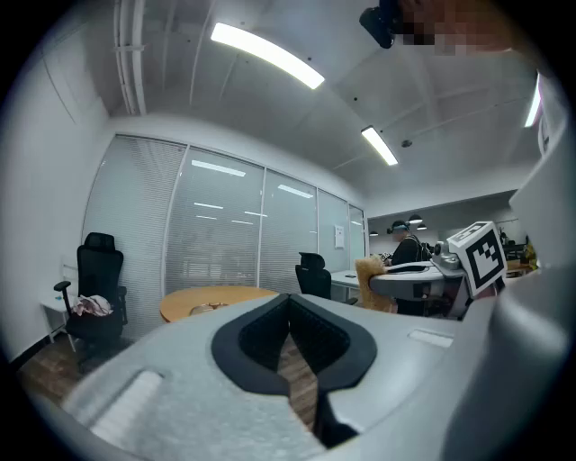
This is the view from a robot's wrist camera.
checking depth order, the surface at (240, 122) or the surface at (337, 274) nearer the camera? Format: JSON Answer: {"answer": "surface at (240, 122)"}
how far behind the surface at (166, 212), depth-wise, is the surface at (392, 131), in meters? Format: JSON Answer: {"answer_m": 0.91}
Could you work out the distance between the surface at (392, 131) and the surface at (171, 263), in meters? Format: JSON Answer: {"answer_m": 4.40}
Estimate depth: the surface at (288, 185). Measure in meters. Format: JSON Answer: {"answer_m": 2.20}
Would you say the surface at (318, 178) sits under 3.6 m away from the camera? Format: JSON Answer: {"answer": true}
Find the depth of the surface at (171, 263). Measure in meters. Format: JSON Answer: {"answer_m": 1.18}
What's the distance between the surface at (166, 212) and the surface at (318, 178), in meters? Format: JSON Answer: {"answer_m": 2.61}
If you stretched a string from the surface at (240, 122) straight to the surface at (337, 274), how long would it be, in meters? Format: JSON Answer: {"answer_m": 3.16}
